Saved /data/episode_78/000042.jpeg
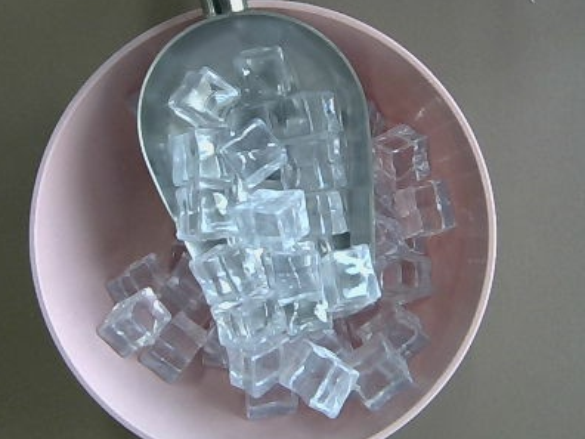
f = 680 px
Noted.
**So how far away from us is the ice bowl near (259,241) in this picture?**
Looks like 290 millimetres.

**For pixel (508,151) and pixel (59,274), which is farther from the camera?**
Looks like pixel (508,151).

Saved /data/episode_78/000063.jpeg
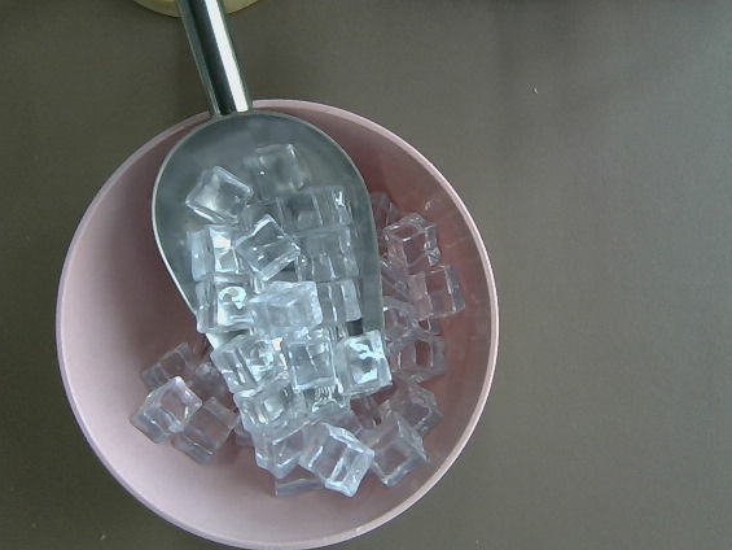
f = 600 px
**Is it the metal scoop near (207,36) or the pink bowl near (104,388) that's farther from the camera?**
Looks like the pink bowl.

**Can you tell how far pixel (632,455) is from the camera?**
Looks like 345 millimetres.

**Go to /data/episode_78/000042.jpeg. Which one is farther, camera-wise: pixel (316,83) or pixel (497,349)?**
The farther one is pixel (497,349).

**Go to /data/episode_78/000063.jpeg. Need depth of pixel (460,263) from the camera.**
It's roughly 291 millimetres from the lens.

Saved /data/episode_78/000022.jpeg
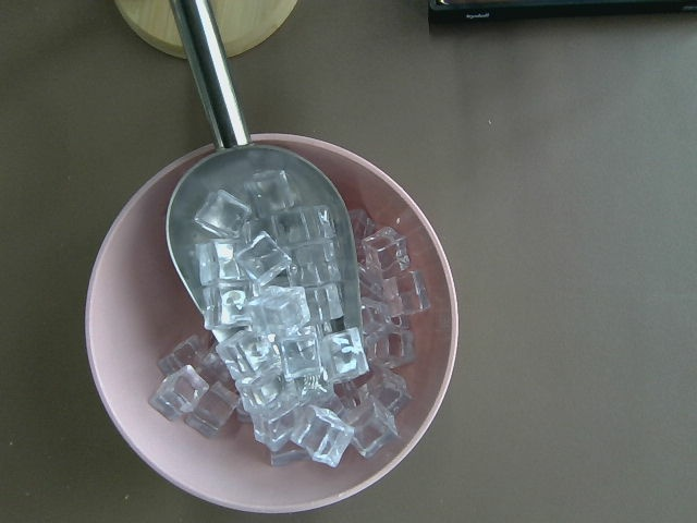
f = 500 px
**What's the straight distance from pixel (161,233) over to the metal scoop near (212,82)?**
104 millimetres or so.

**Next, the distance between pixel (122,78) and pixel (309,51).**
I'd say 143 millimetres.

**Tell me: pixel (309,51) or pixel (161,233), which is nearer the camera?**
I'd say pixel (161,233).

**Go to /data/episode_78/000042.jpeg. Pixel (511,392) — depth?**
It's roughly 374 millimetres from the lens.

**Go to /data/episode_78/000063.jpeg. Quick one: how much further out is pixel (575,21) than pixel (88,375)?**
Pixel (575,21) is farther by 72 millimetres.

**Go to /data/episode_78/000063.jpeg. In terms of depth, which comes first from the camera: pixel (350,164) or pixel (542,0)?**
Pixel (350,164) is nearer the lens.

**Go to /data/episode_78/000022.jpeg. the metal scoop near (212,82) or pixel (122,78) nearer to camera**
The closer one is the metal scoop near (212,82).

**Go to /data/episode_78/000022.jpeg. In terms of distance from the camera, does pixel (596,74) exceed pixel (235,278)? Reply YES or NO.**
YES

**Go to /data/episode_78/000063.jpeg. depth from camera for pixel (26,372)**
I'd estimate 375 millimetres.

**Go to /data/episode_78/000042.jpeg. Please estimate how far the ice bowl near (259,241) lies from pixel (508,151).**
Looks like 164 millimetres.

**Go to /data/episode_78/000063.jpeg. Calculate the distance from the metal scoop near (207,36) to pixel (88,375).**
Somewhere around 164 millimetres.

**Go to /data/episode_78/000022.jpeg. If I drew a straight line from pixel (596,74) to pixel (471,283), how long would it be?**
Straight line: 170 millimetres.

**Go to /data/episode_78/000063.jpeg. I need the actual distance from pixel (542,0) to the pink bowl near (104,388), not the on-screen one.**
Roughly 325 millimetres in a straight line.

